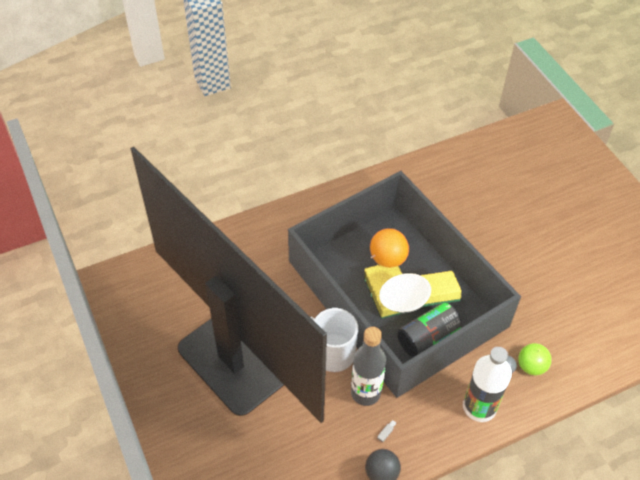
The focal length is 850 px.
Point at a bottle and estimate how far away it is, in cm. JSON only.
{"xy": [368, 369], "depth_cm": 157.3}
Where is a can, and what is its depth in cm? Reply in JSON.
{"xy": [429, 329], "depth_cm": 171.8}
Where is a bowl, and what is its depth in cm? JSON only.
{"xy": [405, 292], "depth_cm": 175.7}
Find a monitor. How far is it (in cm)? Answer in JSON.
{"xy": [234, 308], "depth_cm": 154.1}
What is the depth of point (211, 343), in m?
1.758
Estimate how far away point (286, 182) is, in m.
3.077
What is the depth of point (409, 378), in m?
1.660
